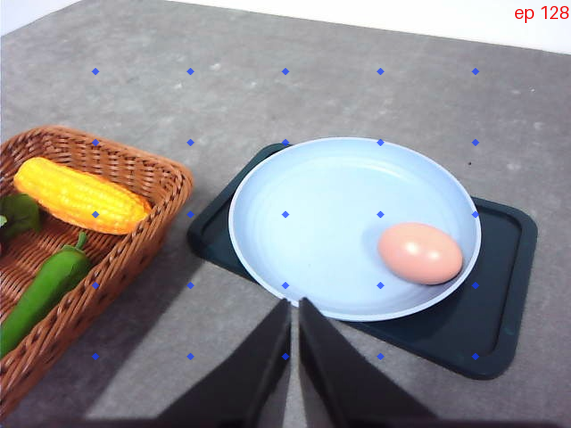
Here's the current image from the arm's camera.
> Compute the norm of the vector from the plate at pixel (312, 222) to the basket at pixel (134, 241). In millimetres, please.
145 mm
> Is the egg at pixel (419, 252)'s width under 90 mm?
yes
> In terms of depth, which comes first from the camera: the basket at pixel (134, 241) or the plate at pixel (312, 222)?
the basket
